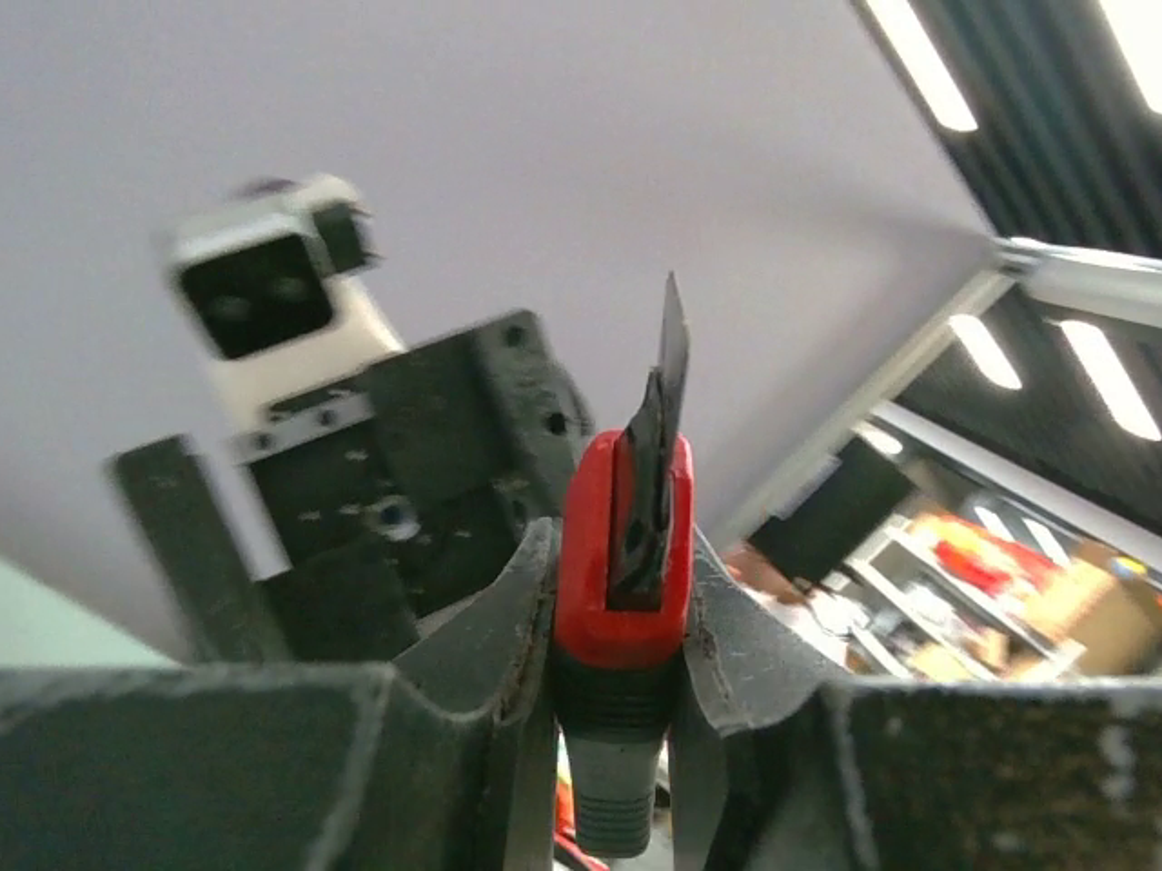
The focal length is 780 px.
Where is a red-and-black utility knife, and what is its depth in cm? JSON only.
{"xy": [627, 534], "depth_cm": 9.4}
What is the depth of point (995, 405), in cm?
453.3
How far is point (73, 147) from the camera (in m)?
0.657
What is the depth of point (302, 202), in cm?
23.5
